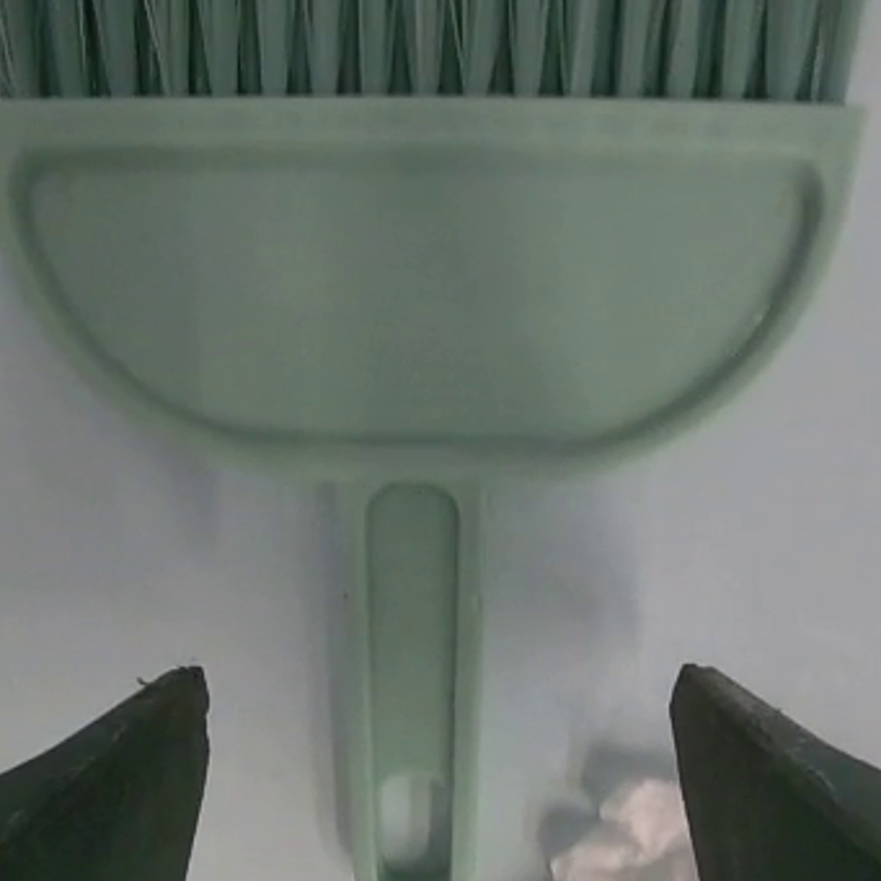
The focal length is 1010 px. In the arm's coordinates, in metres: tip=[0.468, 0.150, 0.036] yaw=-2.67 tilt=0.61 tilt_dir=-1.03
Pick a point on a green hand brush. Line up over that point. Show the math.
Green hand brush: at (404, 218)
Where the gripper would land: (444, 644)
Gap right in the image ≈ -0.004 m
Gap up in the image ≈ 0.066 m
Image right, in the arm's axes = (cos(yaw), sin(yaw)) = (cos(-2.67), sin(-2.67)) = (-0.891, -0.454)
Image up, in the arm's axes = (-sin(yaw), cos(yaw)) = (0.454, -0.891)
Move = gap right × image right + gap up × image up = -0.004 × (-0.891, -0.454) + 0.066 × (0.454, -0.891) = (0.034, -0.057) m
Goal = tip + move = (0.468, 0.150) + (0.034, -0.057) = (0.502, 0.093) m
Length of the move = √(0.034² + (-0.057)²) = 0.066 m
Lined up to begin with (within 0.02 m)? 0.066 ≥ 0.02, so no
